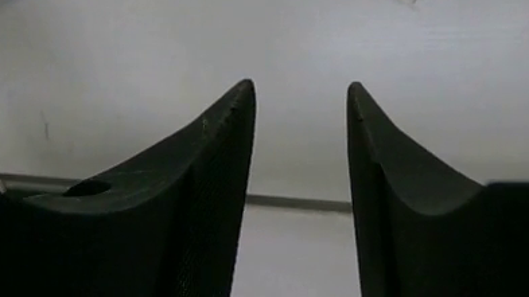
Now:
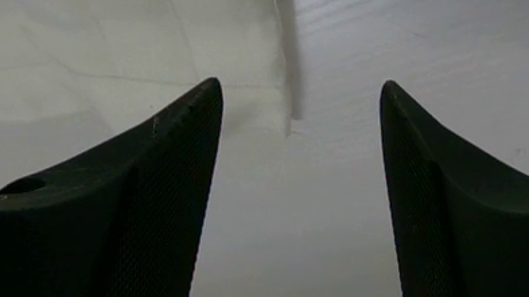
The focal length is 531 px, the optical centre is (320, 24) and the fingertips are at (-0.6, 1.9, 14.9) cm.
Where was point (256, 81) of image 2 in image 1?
out of view
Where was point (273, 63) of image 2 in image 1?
out of view
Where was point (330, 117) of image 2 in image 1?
[445, 0]
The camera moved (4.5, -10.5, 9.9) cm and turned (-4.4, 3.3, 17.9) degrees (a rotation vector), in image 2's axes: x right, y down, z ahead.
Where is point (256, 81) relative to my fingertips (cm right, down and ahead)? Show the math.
Match in image 1: out of view, so can't triangulate
Depth by eye ≈ 22.2 cm
Right of the camera = (x - centre x) * depth / focal length = (256 - 320) * 22.2 / 531 = -2.7 cm
Down from the camera = (y - centre y) * depth / focal length = (81 - 24) * 22.2 / 531 = 2.4 cm
From the fingertips = (right, down, depth) - fingertips = (-2.7, 2.4, 22.2) - (-0.6, 1.9, 14.9) = (-2.1, 0.5, 7.3) cm
If I closed now, would that point be between the fingertips? no
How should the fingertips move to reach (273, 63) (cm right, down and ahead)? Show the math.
Match in image 1: out of view, so can't triangulate
Depth by eye ≈ 21.4 cm
Right of the camera = (x - centre x) * depth / focal length = (273 - 320) * 21.4 / 531 = -1.9 cm
Down from the camera = (y - centre y) * depth / focal length = (63 - 24) * 21.4 / 531 = 1.6 cm
From the fingertips = (right, down, depth) - fingertips = (-1.9, 1.6, 21.4) - (-0.6, 1.9, 14.9) = (-1.3, -0.3, 6.5) cm
If I closed now, would that point be between the fingertips? no
